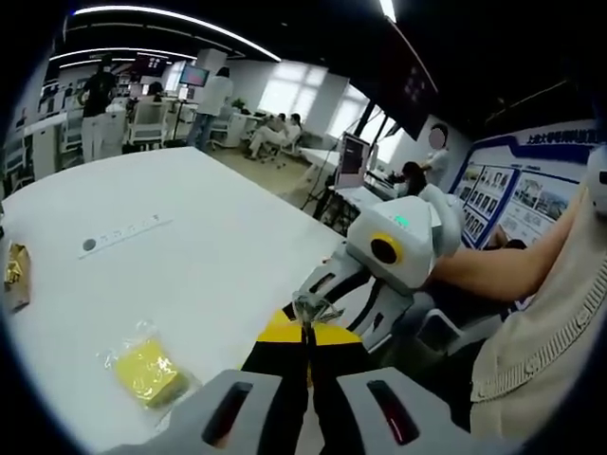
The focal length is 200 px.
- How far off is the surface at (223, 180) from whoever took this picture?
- 29.7 inches
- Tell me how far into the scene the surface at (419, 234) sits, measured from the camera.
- 4.6 inches
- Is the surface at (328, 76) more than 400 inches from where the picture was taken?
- No
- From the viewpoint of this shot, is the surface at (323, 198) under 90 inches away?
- Yes
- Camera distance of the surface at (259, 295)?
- 15.3 inches
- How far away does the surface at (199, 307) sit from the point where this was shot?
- 12.0 inches
